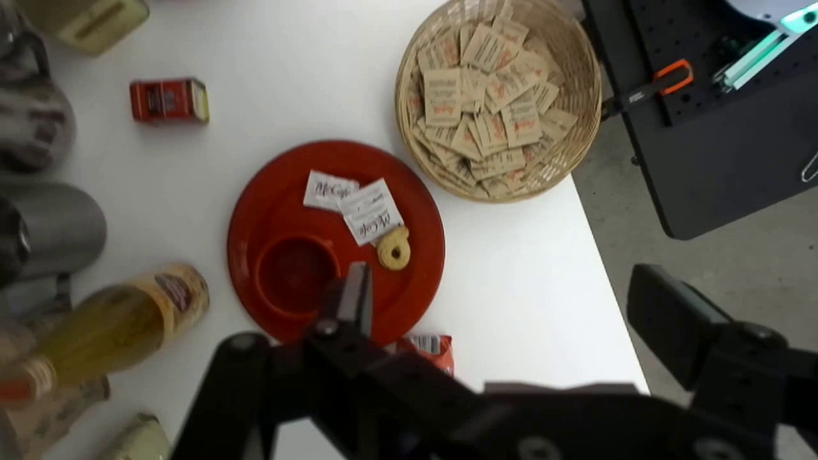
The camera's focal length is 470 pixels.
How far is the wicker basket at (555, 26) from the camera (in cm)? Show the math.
Real size ≈ 23.8 cm
Opposite edges: (395, 101), (601, 101)
Size in the image = 601 - 395 = 206 px
Distance = focal length * real size / size in the image = 470 * 23.8 / 206 = 54.3 cm
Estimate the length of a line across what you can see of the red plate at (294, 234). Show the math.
Real size ≈ 26.8 cm
Opposite edges: (227, 239), (444, 245)
Size in the image = sqrt((444 - 227)^2 + (245 - 239)^2) = 217 px
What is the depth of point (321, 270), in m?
0.567
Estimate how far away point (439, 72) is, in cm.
54.9
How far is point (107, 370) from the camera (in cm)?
38.3
